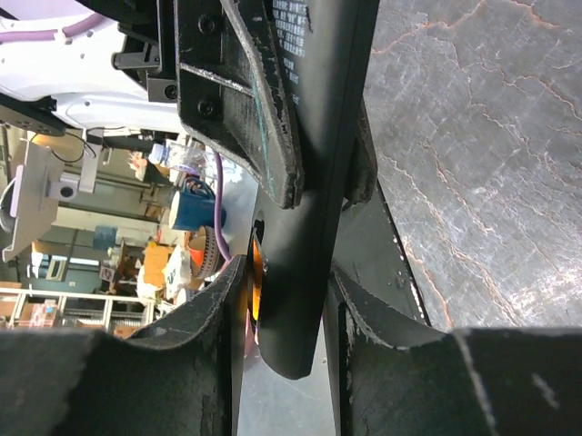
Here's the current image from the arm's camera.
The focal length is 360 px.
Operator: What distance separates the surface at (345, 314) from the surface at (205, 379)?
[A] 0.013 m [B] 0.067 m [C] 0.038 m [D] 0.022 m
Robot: [C]
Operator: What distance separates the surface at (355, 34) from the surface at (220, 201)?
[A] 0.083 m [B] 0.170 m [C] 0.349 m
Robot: [C]
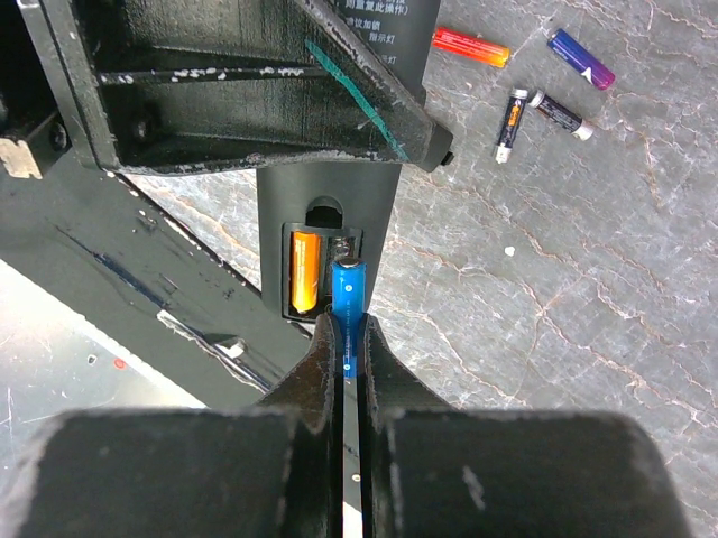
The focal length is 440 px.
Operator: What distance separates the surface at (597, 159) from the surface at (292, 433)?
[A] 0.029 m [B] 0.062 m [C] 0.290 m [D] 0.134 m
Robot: [C]
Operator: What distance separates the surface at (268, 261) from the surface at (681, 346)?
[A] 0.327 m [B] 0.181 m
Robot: [A]
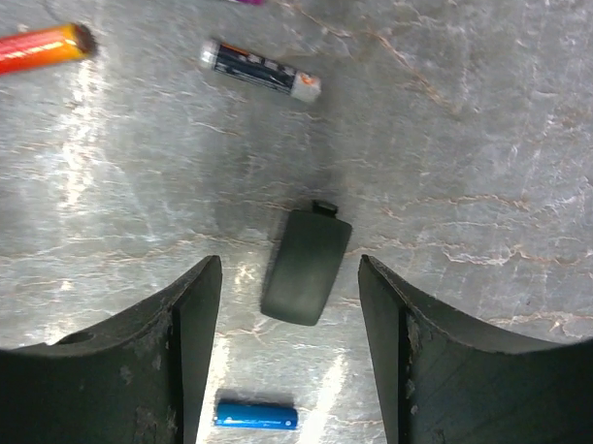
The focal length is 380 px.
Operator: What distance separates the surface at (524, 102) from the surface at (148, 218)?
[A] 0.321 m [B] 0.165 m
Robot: [B]
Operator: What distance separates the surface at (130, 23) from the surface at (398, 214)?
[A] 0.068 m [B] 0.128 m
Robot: [B]
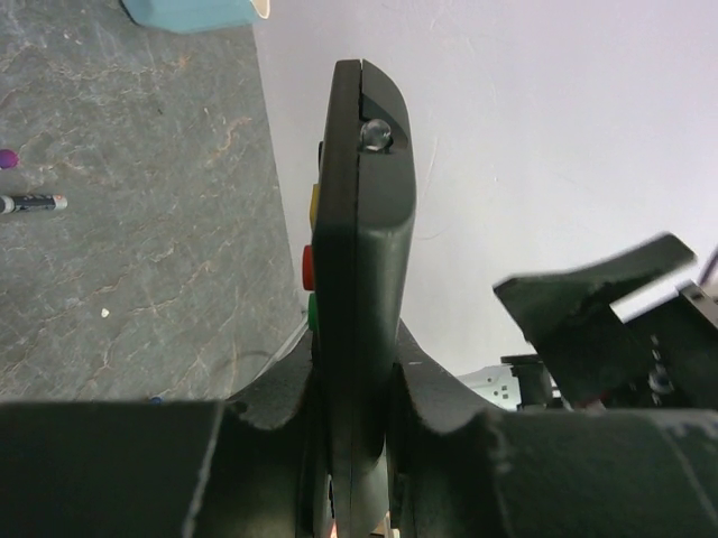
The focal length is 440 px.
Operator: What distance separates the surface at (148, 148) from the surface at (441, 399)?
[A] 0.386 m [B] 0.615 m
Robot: [A]
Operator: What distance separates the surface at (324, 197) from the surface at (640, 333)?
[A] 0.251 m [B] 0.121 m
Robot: [A]
